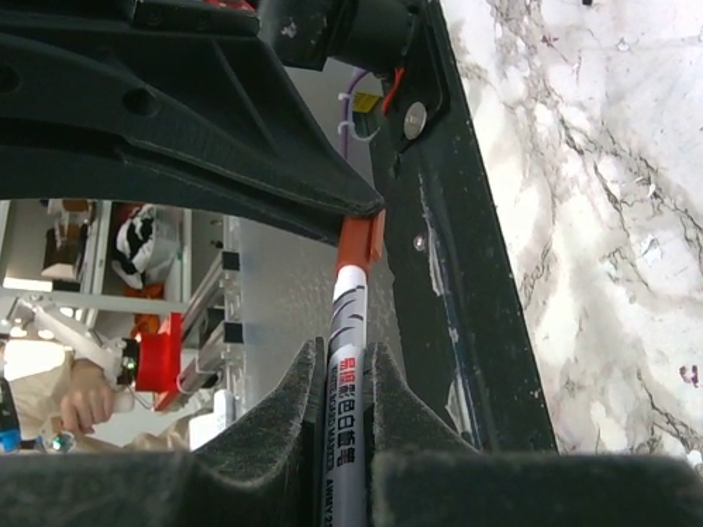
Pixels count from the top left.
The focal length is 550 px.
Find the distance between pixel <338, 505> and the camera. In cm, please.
approx. 8.8 cm
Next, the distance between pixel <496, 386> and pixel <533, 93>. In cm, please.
approx. 18.5 cm
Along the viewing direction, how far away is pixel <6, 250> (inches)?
approx. 84.2 in
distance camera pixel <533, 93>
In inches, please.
approx. 13.5 in
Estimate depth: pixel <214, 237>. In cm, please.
approx. 234.4 cm
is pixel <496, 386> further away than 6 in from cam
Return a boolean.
true
